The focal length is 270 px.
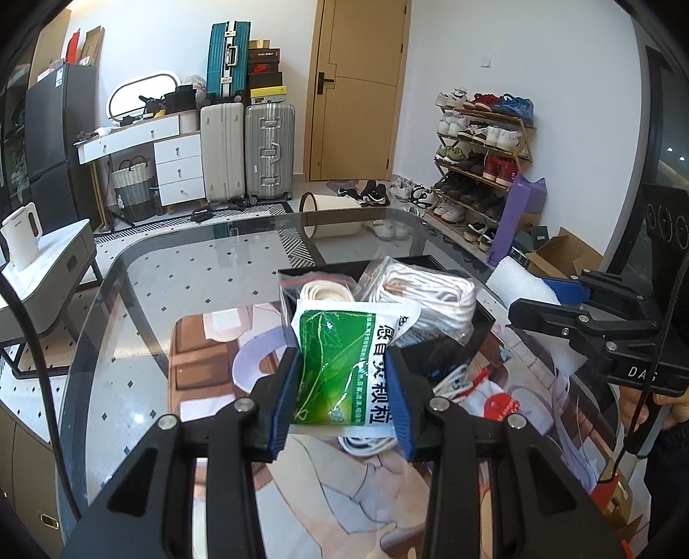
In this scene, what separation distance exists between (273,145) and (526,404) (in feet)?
6.050

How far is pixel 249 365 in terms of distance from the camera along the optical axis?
238 millimetres

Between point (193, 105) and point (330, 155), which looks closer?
point (193, 105)

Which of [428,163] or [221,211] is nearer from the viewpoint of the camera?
[221,211]

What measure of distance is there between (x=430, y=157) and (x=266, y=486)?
240.9 centimetres

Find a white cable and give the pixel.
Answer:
(366, 443)

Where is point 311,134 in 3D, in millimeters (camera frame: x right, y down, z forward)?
(-274, -1340, 2052)

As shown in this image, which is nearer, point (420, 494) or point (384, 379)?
point (384, 379)

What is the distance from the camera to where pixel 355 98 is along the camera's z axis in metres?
1.960

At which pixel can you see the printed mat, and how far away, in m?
[207, 357], 0.237 m

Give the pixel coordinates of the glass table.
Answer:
(194, 267)

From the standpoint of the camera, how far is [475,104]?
115.4 cm

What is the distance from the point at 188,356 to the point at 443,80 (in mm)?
2413

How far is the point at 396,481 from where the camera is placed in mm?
160

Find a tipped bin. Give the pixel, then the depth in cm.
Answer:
[332,215], 58.7 cm

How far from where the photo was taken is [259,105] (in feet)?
4.568

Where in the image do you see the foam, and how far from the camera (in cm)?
[521, 286], 14.3 cm

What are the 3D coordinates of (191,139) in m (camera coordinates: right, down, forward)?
(-0.995, -0.966, 1.337)

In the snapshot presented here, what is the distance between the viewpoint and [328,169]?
2328 millimetres

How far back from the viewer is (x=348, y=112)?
79.70 inches

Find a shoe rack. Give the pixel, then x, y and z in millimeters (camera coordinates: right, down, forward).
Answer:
(482,164), at (880, -769, 1369)

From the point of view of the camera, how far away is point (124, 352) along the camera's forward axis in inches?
8.70
